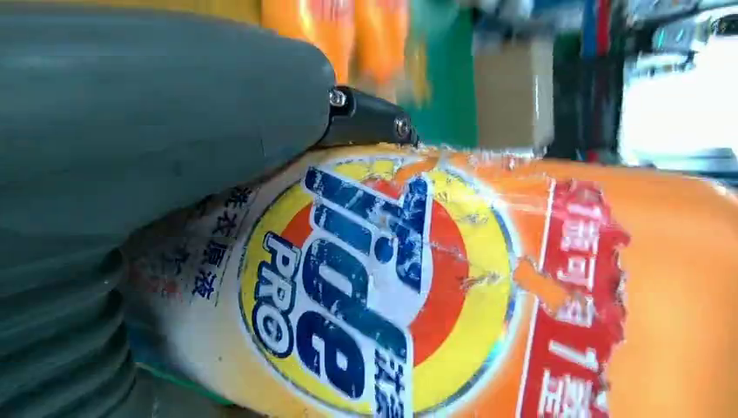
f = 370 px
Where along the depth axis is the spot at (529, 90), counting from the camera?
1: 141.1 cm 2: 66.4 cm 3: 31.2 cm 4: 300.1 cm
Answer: 2
